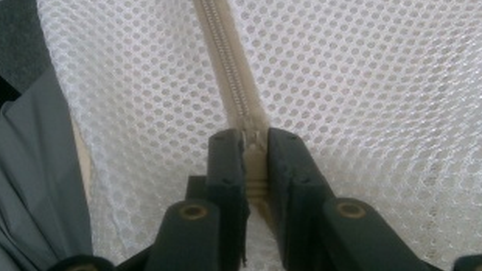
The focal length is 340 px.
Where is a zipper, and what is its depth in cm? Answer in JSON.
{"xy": [240, 94], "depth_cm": 10.4}
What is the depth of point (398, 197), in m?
0.096
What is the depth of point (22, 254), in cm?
20.8
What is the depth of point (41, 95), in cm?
23.3
